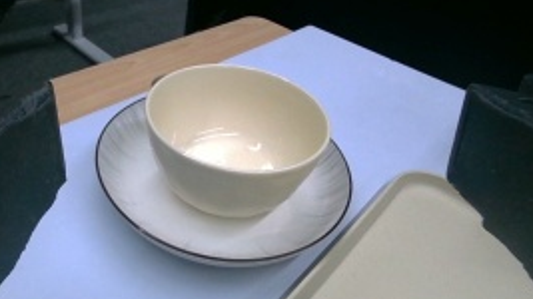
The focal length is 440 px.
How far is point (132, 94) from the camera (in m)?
0.451
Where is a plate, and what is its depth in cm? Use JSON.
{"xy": [264, 238], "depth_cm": 28.5}
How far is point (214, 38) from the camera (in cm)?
58.5
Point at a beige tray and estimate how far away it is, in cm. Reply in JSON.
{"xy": [418, 292], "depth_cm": 27.1}
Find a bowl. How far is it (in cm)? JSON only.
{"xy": [238, 126], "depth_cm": 35.0}
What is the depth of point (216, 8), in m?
1.512
